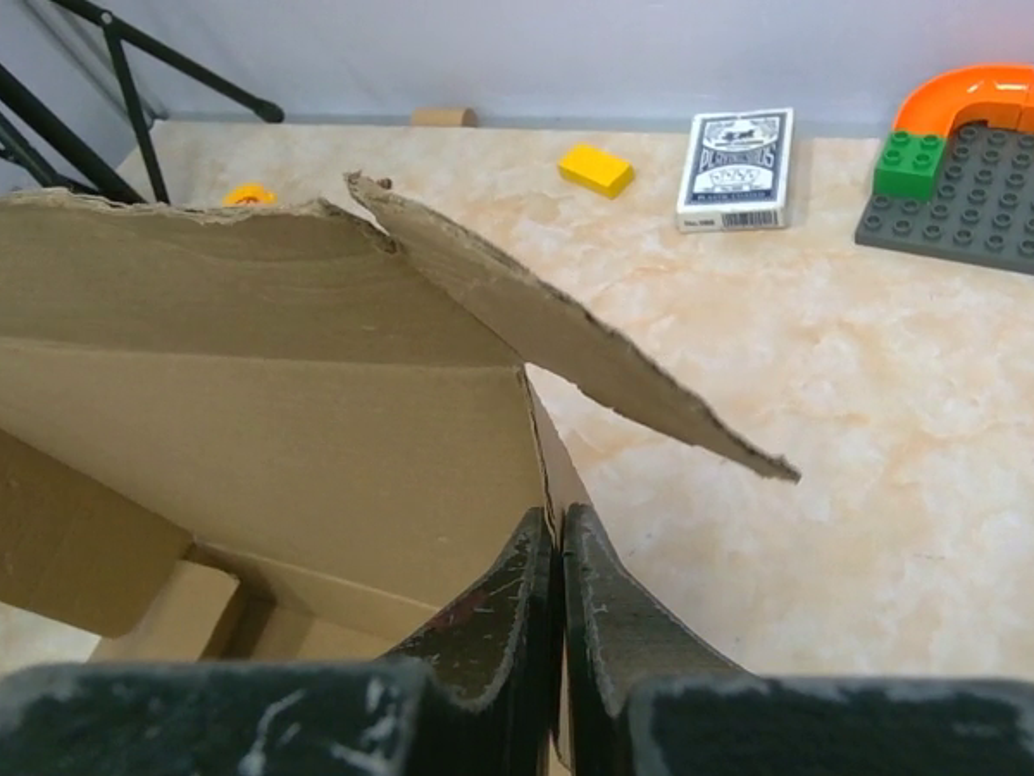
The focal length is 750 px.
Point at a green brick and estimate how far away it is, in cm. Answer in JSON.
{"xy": [907, 164], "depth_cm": 41.6}
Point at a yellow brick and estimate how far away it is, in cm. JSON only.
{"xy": [593, 168], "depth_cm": 50.8}
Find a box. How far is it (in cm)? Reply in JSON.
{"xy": [212, 388], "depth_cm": 18.8}
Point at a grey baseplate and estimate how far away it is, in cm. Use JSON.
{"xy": [1024, 219], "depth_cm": 40.2}
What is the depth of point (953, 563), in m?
0.33
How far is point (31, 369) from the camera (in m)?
0.22
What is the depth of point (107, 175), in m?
0.56
